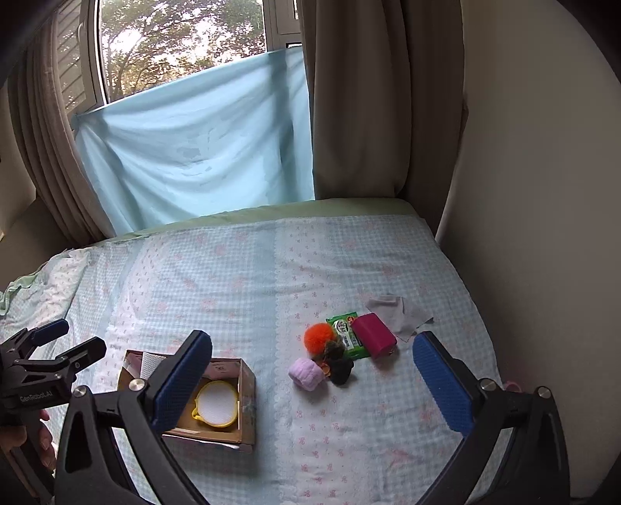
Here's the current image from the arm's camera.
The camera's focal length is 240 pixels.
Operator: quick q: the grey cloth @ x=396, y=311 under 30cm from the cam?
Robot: no
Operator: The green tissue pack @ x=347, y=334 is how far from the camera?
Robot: 53.1cm
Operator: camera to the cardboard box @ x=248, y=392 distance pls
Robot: 41.7cm
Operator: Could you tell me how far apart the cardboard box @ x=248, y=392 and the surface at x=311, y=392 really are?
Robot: 13.2cm
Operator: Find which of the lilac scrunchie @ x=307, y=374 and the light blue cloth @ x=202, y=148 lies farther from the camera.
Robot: the light blue cloth
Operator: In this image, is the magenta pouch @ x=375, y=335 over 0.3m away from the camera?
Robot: yes
